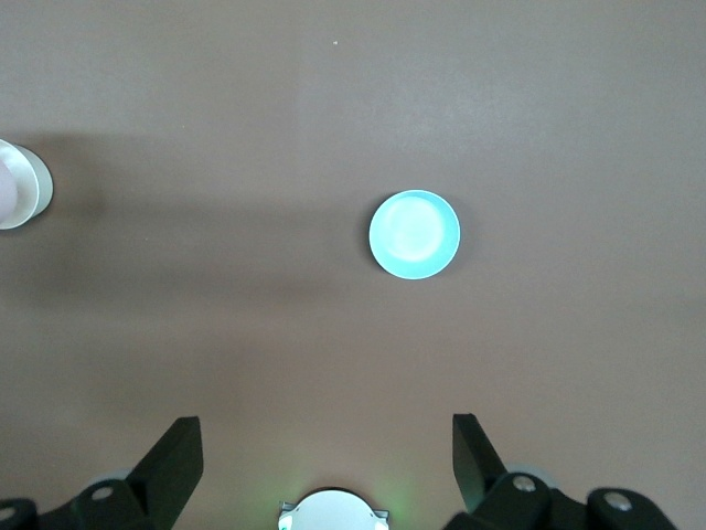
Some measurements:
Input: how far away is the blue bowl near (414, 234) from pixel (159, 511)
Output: 51.3 cm.
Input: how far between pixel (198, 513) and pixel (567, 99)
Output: 87.5 cm.
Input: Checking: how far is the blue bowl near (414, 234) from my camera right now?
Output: 59.9 cm.
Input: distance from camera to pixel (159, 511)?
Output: 11.8 cm.
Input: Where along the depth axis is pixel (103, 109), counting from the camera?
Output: 57.3 cm.
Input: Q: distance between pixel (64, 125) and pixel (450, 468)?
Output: 77.7 cm.
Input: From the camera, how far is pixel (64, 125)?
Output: 58.0 cm.
